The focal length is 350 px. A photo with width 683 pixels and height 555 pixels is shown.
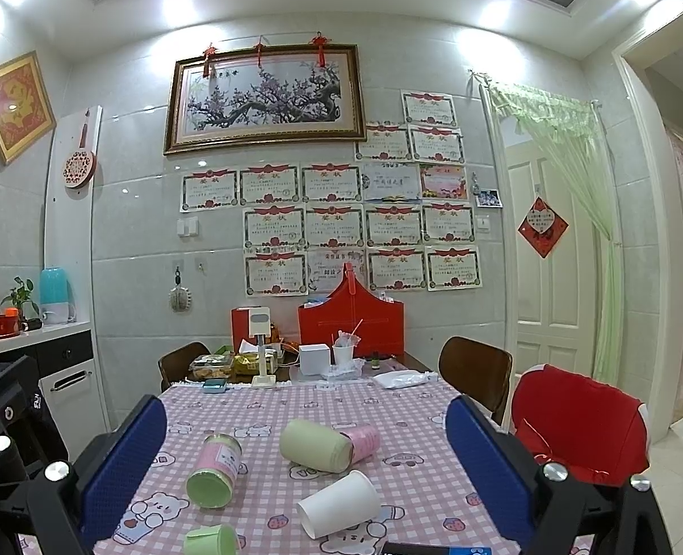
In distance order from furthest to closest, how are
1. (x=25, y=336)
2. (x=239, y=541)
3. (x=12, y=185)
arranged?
1. (x=12, y=185)
2. (x=25, y=336)
3. (x=239, y=541)

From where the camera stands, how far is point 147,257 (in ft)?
4.925

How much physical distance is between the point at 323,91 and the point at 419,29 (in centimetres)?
76.0

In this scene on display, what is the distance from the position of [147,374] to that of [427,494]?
4.984 ft

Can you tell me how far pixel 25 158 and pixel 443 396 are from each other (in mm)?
2188

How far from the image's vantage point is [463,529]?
1.121ft

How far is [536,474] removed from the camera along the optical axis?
0.068 metres

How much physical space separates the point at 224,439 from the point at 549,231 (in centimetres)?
244.7

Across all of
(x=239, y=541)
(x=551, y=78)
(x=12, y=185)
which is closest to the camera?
(x=239, y=541)

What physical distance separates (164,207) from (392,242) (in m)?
1.088

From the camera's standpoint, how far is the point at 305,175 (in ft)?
5.150

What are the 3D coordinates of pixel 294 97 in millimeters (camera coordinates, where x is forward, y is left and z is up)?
(1562, 208, 889)

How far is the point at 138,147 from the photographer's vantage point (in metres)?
1.505

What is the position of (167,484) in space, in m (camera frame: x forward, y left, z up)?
(0.442, 0.273, -0.332)

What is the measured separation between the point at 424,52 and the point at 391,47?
0.191m

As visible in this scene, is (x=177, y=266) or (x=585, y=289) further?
(x=585, y=289)

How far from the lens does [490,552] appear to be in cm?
23.0

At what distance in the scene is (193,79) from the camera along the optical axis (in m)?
1.527

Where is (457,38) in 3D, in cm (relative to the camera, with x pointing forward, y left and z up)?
(165.5, -73.0, 142.5)

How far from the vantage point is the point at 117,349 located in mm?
1478

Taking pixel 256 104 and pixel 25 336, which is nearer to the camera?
pixel 25 336

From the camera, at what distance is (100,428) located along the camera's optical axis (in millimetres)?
1380
